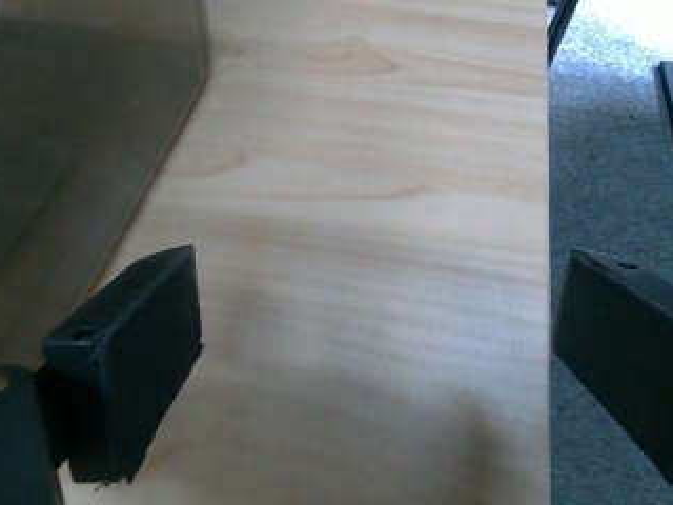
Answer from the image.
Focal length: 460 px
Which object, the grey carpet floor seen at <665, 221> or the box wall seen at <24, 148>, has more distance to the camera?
The grey carpet floor.
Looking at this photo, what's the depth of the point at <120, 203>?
14.3 cm.
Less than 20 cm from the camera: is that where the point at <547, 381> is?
Yes.
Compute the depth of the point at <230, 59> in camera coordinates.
19.4 cm.
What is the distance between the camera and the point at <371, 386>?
12.4 cm.
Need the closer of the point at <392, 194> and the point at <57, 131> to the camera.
The point at <57, 131>.
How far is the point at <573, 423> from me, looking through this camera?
71.1 cm.
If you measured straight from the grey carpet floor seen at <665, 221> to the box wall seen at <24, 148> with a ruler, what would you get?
107.9 cm.
